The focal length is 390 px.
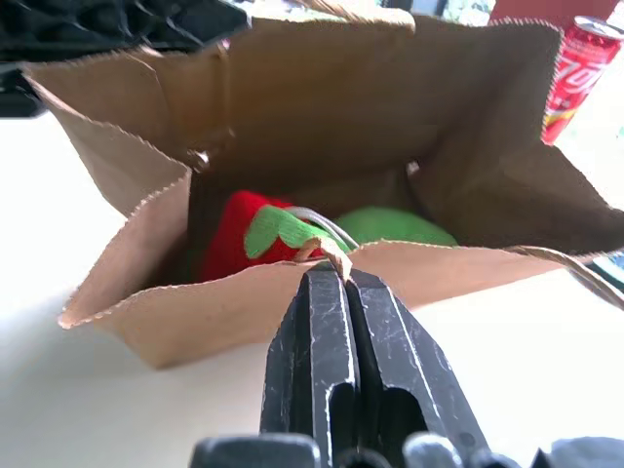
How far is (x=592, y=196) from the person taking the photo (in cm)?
17.1

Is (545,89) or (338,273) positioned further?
(545,89)

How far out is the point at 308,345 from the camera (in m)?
0.06

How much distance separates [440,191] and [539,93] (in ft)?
0.30

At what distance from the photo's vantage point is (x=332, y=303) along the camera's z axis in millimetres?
71

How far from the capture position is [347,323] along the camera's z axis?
0.07 metres

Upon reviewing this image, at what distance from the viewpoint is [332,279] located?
0.263 ft

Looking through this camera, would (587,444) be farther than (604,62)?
No

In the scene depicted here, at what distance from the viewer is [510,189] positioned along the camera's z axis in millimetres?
219

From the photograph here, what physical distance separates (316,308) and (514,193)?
19.2 centimetres

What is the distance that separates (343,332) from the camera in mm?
64

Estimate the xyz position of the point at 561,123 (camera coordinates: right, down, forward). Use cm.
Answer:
(26.9, -11.8, 40.0)

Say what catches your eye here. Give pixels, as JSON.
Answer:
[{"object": "red chili", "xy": [240, 240]}]

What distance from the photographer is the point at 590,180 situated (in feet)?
0.57

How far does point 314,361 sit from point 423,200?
24.5 centimetres

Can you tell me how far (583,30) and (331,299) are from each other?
42.3 cm

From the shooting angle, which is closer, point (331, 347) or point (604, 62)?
point (331, 347)

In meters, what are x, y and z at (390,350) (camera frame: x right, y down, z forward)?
(0.014, 0.019, 0.062)
